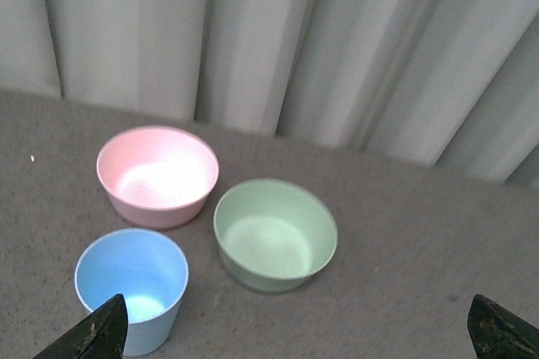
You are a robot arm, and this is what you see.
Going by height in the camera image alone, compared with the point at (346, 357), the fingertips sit higher.
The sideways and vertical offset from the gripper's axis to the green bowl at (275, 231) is 1.1 cm right and 16.6 cm down.
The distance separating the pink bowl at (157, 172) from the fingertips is 38.8 cm.
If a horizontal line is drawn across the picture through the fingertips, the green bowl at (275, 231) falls above it.
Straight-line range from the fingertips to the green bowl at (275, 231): 33.8 cm.
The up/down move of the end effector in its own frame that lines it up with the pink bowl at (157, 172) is 12.3 cm down.
